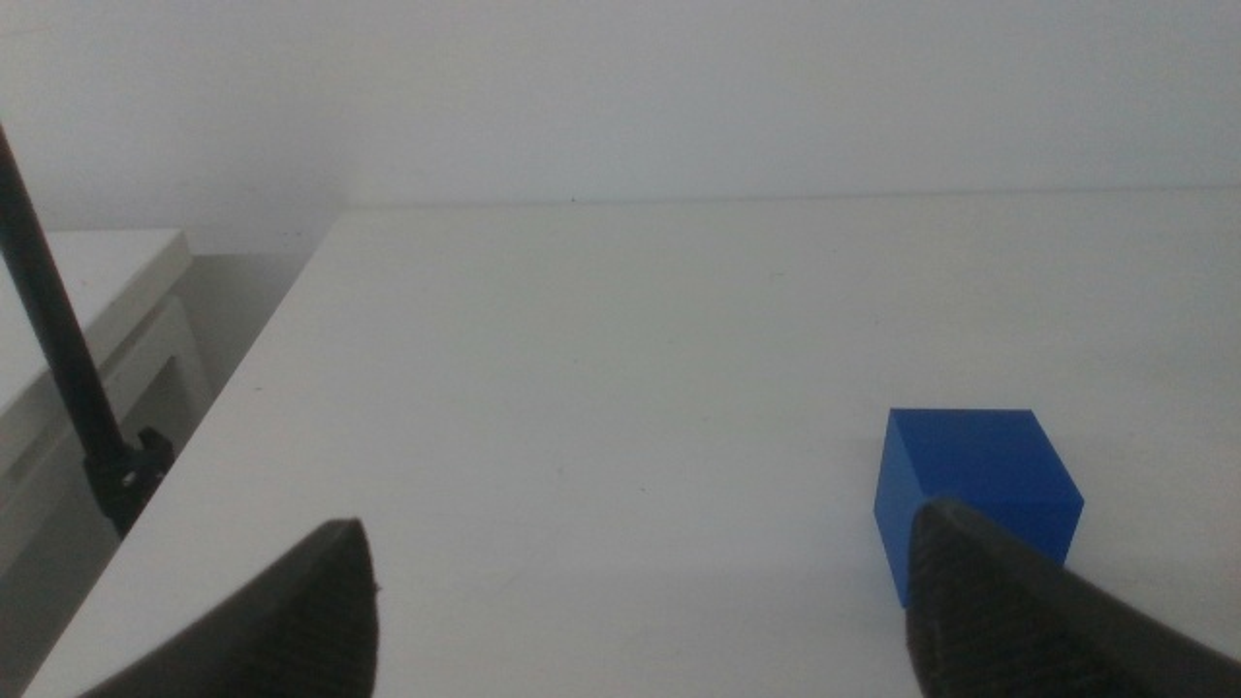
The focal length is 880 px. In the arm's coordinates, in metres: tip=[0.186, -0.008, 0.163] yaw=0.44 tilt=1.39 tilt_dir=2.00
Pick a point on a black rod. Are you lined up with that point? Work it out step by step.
Black rod: at (28, 254)
Spot straight below the gripper: below the picture
Error right in the picture ≈ -0.272 m
Error up in the picture ≈ 0.284 m
Picture right, in the arm's axes = (cos(yaw), sin(yaw)) = (cos(0.44), sin(0.44)) = (0.905, 0.426)
Picture up, in the arm's axes = (-sin(yaw), cos(yaw)) = (-0.426, 0.905)
Move = error right × picture right + error up × picture up = -0.272 × (0.905, 0.426) + 0.284 × (-0.426, 0.905) = (-0.367, 0.141) m
New position = tip + move = (0.186, -0.008) + (-0.367, 0.141) = (-0.181, 0.133) m
Length of the move = √((-0.367)² + 0.141²) = 0.393 m
Lined up (within 0.02 m)? 0.393 ≥ 0.02, so no
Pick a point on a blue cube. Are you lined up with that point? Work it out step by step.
Blue cube: at (976, 456)
Spot straight below the gripper: below the picture
Error right in the picture ≈ 0.117 m
Error up in the picture ≈ 0.149 m
Picture right, in the arm's axes = (cos(yaw), sin(yaw)) = (cos(0.44), sin(0.44)) = (0.905, 0.426)
Picture up, in the arm's axes = (-sin(yaw), cos(yaw)) = (-0.426, 0.905)
Move = error right × picture right + error up × picture up = 0.117 × (0.905, 0.426) + 0.149 × (-0.426, 0.905) = (0.042, 0.185) m
New position = tip + move = (0.186, -0.008) + (0.042, 0.185) = (0.228, 0.177) m
Length of the move = √(0.042² + 0.185²) = 0.190 m
Lined up (within 0.02 m)? 0.190 ≥ 0.02, so no
